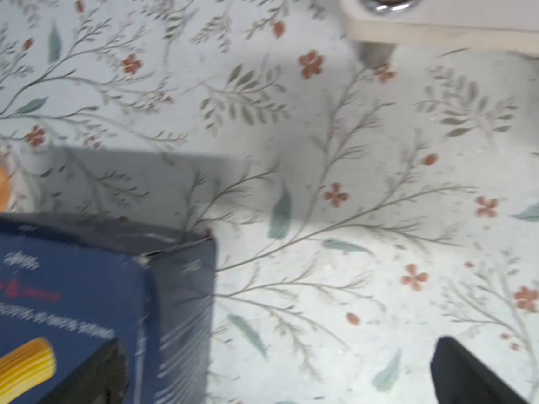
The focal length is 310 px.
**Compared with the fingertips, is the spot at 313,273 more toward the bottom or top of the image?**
Top

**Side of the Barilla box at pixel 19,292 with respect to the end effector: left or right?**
Left

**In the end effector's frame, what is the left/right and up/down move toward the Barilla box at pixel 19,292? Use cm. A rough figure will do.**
Left 12 centimetres / down 2 centimetres

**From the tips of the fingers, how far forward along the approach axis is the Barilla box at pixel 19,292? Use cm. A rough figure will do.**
Around 4 centimetres

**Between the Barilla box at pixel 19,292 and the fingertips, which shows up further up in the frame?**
The Barilla box at pixel 19,292

